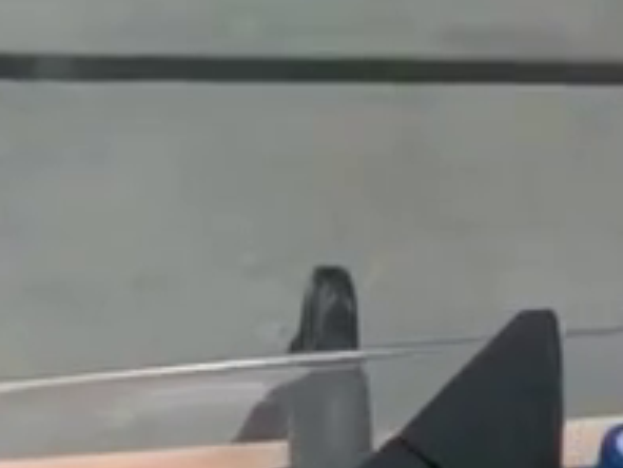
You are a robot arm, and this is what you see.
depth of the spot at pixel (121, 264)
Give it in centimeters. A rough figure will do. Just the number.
154
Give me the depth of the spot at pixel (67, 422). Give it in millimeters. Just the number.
230
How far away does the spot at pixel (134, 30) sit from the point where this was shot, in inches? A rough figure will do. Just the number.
78
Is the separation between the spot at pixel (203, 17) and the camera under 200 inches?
yes
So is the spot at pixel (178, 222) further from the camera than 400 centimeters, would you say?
no
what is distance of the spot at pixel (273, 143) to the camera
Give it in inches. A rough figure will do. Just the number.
69
